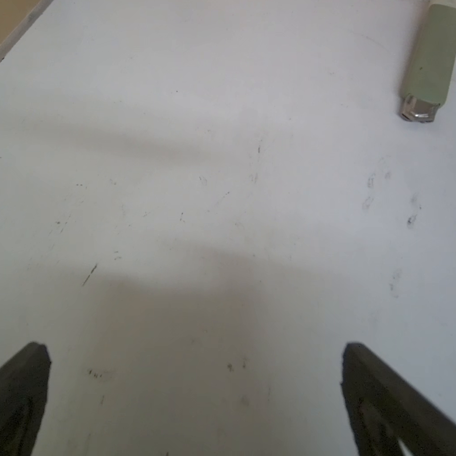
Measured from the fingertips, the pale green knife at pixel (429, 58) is 0.273 m away.
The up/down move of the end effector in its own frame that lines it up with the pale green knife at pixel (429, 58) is 0.070 m up.
